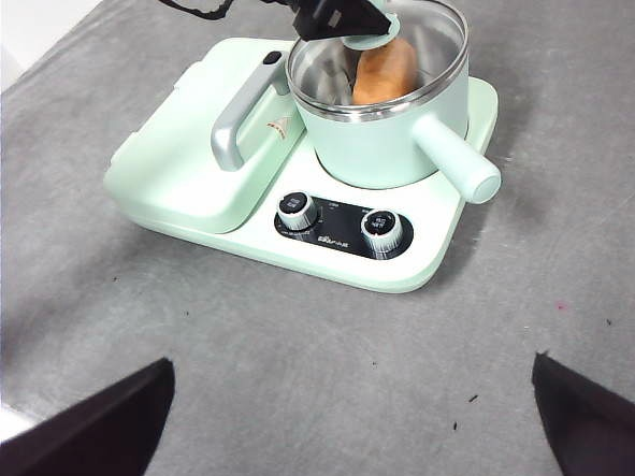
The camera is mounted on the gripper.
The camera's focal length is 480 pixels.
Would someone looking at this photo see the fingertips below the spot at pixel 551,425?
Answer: no
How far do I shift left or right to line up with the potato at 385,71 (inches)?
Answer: 1.1 inches right
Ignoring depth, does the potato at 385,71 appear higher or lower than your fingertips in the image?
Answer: higher
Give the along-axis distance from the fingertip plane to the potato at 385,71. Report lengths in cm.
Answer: 33.8 centimeters
